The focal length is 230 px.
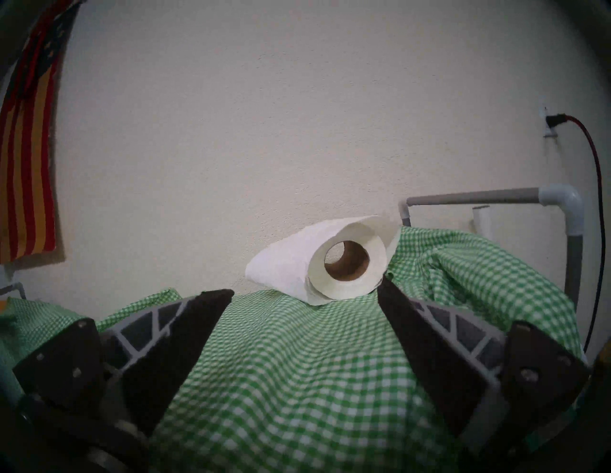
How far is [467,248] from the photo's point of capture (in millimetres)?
170

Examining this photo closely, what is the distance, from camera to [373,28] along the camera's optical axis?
0.392 metres

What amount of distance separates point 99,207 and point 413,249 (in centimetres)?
54.6

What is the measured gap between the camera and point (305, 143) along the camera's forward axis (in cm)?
40.5

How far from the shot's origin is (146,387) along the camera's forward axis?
55mm

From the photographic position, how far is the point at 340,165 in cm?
40.9

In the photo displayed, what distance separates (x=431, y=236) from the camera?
235 mm

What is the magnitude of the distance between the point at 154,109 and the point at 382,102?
0.424 meters

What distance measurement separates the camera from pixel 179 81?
38.9 centimetres

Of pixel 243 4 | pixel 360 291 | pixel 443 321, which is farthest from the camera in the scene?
pixel 243 4

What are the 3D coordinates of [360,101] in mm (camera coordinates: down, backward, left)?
(-235, -402, -105)

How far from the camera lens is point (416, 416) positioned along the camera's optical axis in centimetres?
7.5

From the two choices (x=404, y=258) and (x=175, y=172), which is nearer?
(x=404, y=258)

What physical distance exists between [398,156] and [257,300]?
0.344m

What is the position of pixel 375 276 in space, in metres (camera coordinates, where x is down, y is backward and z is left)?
(0.048, -0.247, -0.079)

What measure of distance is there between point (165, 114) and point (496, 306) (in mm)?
521

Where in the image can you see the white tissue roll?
[337,264]

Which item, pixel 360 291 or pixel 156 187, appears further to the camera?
pixel 156 187
